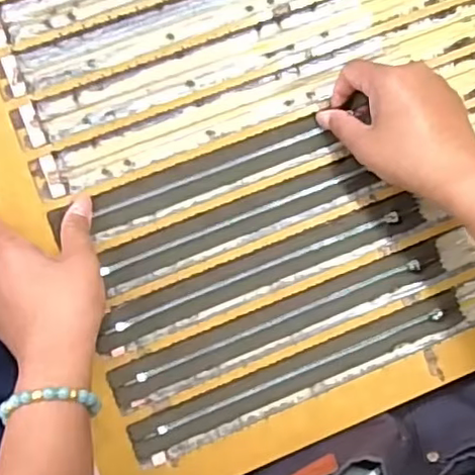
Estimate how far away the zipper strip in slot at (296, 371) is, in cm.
45.4
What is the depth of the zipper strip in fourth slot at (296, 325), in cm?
45.6
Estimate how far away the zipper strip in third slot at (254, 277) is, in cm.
45.9
